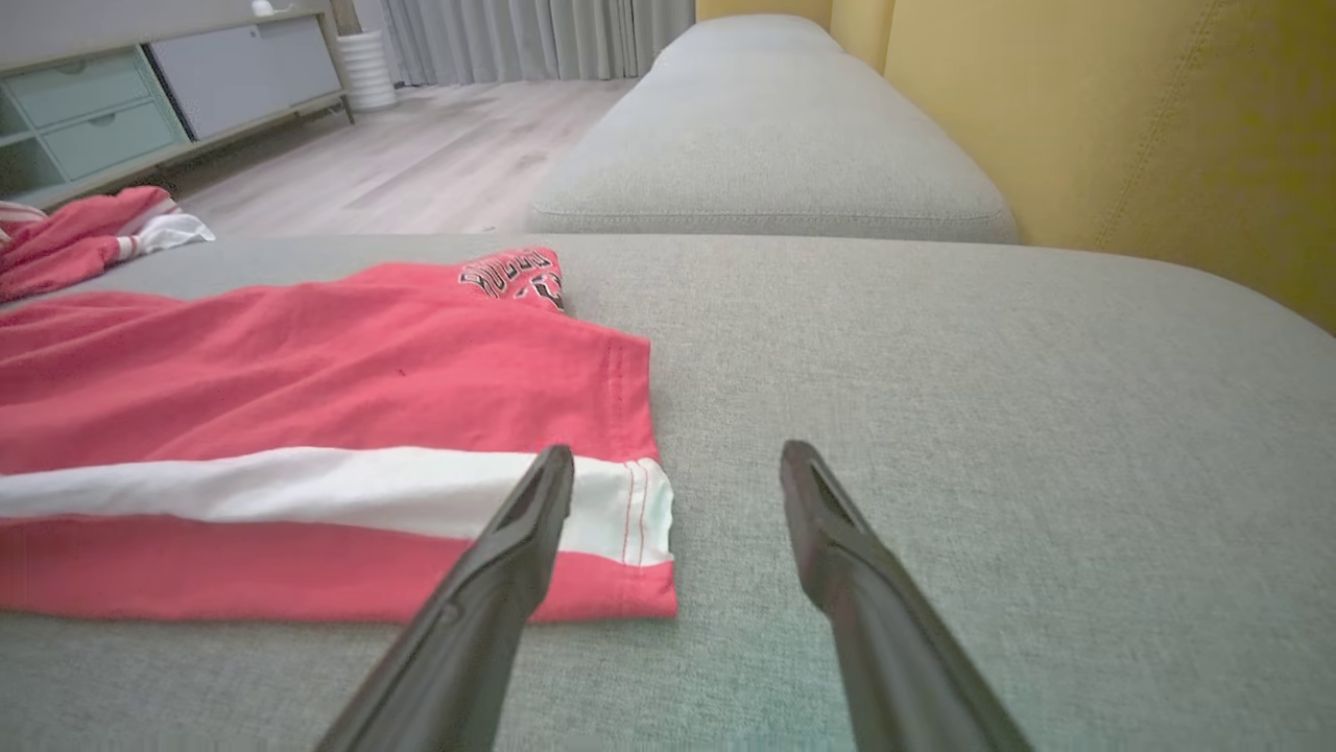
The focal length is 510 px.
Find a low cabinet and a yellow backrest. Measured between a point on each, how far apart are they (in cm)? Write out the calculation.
Low cabinet: pixel (240, 68), depth ≈ 192.8 cm
Yellow backrest: pixel (1097, 124), depth ≈ 46.1 cm
Offset across the image ≈ 235.9 cm
Depth offset = 192.8 − 46.1 = 146.7 cm
Straight-line distance = √(offset across the image² + depth offset²) = √(235.9² + 146.7²) = 277.8 cm
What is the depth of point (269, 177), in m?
1.947
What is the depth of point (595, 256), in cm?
35.8
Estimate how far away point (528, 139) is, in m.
2.140
